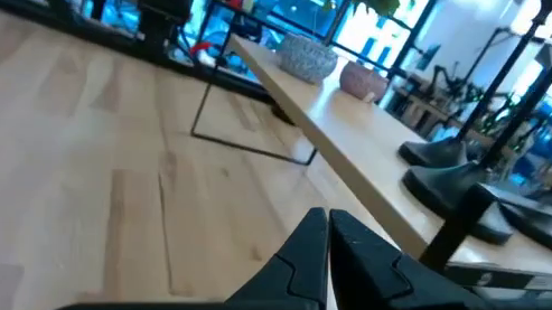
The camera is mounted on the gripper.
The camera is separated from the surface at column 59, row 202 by 29.2cm.
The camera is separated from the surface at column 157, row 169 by 39.5cm.
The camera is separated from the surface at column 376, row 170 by 20.9cm.
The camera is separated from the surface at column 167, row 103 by 57.7cm.
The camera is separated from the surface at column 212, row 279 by 28.5cm.
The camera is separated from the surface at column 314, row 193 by 51.3cm.
